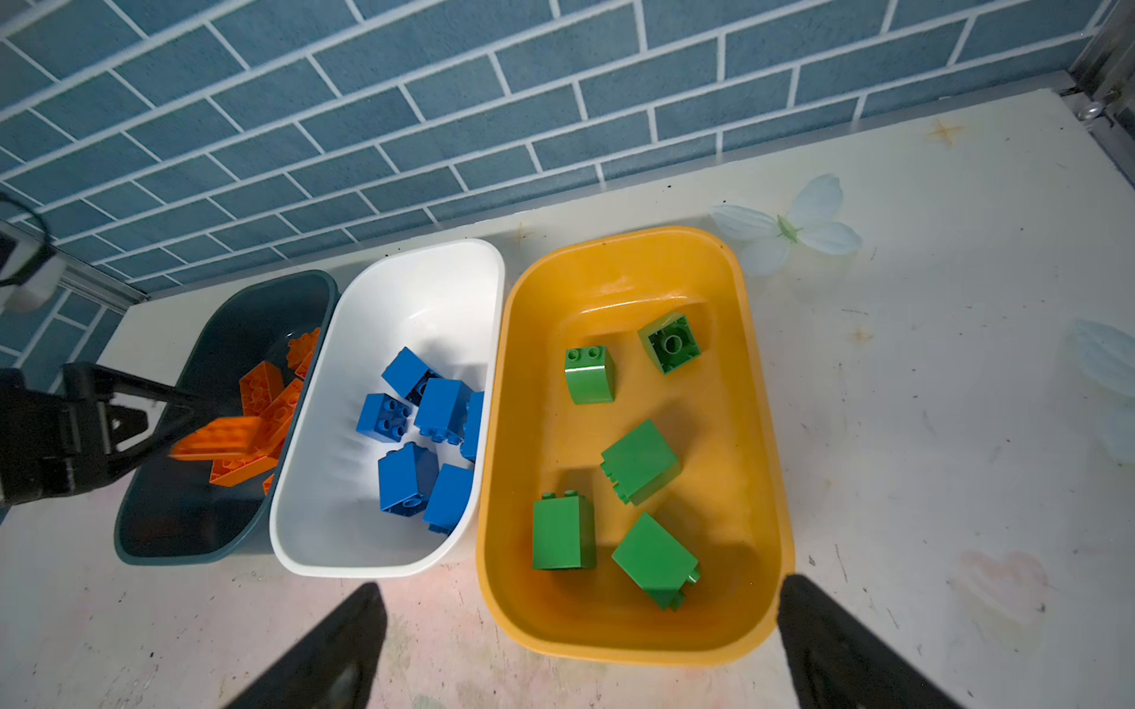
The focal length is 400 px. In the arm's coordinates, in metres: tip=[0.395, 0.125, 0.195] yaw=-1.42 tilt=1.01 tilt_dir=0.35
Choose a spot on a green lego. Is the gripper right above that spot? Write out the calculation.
Green lego: at (652, 557)
Spot straight below the gripper: (658, 605)
Gap right in the picture ~ -0.001 m
Gap up in the picture ~ 0.022 m
Picture right, in the arm's axes = (cos(yaw), sin(yaw)) = (cos(-1.42), sin(-1.42)) = (0.150, -0.989)
Picture up, in the arm's axes = (-sin(yaw), cos(yaw)) = (0.989, 0.150)
Move = gap right * picture right + gap up * picture up = -0.001 * (0.150, -0.989) + 0.022 * (0.989, 0.150) = (0.022, 0.004) m
Goal = tip + move = (0.395, 0.125) + (0.022, 0.004) = (0.417, 0.129) m
Length of the move = sqrt(0.022**2 + 0.004**2) = 0.022 m
Lined up (within 0.02 m)? 0.022 >= 0.02, so no
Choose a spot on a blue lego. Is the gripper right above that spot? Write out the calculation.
Blue lego: at (447, 506)
Spot straight below the gripper: (658, 605)
Gap right in the picture ~ -0.140 m
Gap up in the picture ~ 0.058 m
Picture right, in the arm's axes = (cos(yaw), sin(yaw)) = (cos(-1.42), sin(-1.42)) = (0.150, -0.989)
Picture up, in the arm's axes = (-sin(yaw), cos(yaw)) = (0.989, 0.150)
Move = gap right * picture right + gap up * picture up = -0.140 * (0.150, -0.989) + 0.058 * (0.989, 0.150) = (0.036, 0.147) m
Goal = tip + move = (0.395, 0.125) + (0.036, 0.147) = (0.431, 0.272) m
Length of the move = sqrt(0.036**2 + 0.147**2) = 0.151 m
Lined up (within 0.02 m)? 0.151 >= 0.02, so no
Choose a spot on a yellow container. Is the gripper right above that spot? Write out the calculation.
Yellow container: at (596, 289)
Spot straight below the gripper: (658, 605)
Gap right in the picture ~ -0.027 m
Gap up in the picture ~ 0.215 m
Picture right, in the arm's axes = (cos(yaw), sin(yaw)) = (cos(-1.42), sin(-1.42)) = (0.150, -0.989)
Picture up, in the arm's axes = (-sin(yaw), cos(yaw)) = (0.989, 0.150)
Move = gap right * picture right + gap up * picture up = -0.027 * (0.150, -0.989) + 0.215 * (0.989, 0.150) = (0.209, 0.059) m
Goal = tip + move = (0.395, 0.125) + (0.209, 0.059) = (0.604, 0.184) m
Length of the move = sqrt(0.209**2 + 0.059**2) = 0.217 m
Lined up (within 0.02 m)? 0.217 >= 0.02, so no
